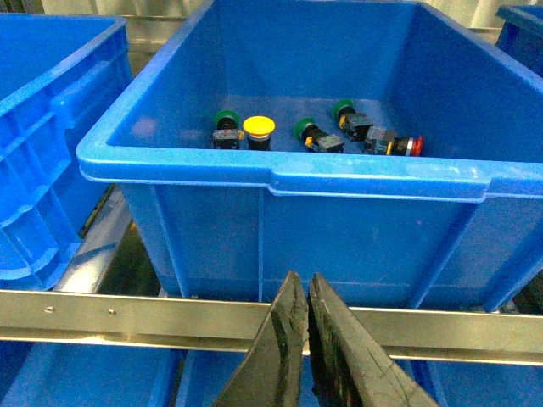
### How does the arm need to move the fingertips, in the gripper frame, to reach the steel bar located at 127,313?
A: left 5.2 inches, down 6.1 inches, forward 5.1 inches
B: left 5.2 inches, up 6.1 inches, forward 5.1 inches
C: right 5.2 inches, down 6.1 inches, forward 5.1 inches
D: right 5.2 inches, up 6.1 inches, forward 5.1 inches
A

